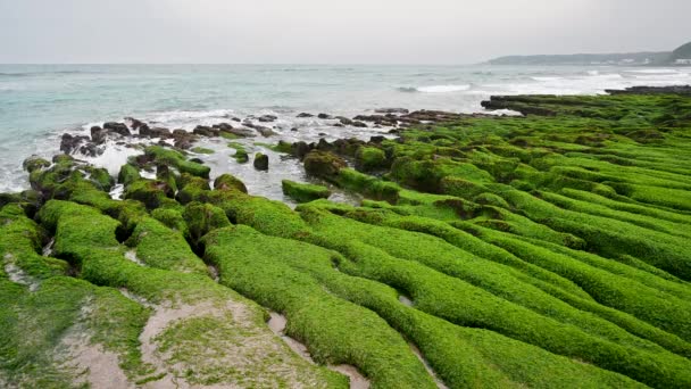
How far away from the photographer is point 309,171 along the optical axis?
2147 centimetres

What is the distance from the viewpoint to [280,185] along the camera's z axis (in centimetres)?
1991

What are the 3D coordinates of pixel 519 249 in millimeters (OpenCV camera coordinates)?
(4489, 1418, 10492)

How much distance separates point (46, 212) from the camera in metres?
13.1

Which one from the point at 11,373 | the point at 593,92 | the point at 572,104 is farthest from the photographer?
the point at 593,92

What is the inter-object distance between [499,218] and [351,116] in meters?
33.2

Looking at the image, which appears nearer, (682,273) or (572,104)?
(682,273)

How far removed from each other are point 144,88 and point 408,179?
72071 mm

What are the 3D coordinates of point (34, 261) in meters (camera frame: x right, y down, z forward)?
(-7.24, 1.55, 9.49)

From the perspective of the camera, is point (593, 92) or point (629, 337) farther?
point (593, 92)

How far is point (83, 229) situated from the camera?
11.3 metres

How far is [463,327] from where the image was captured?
7.77 m

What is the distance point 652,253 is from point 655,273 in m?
0.90

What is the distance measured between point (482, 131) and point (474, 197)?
51.8 ft

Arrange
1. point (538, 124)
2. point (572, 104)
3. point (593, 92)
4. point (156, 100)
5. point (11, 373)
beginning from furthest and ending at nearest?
point (593, 92) > point (156, 100) > point (572, 104) > point (538, 124) > point (11, 373)

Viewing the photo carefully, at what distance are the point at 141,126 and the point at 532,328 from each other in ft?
106

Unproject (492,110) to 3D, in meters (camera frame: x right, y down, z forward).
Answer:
(18.18, -10.32, 50.38)

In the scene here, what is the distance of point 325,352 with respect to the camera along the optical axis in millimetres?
7090

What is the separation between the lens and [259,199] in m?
14.2

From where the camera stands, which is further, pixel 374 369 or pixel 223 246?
pixel 223 246

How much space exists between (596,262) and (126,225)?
12.9 m

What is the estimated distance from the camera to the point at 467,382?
6.39 metres

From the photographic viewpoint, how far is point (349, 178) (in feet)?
62.7
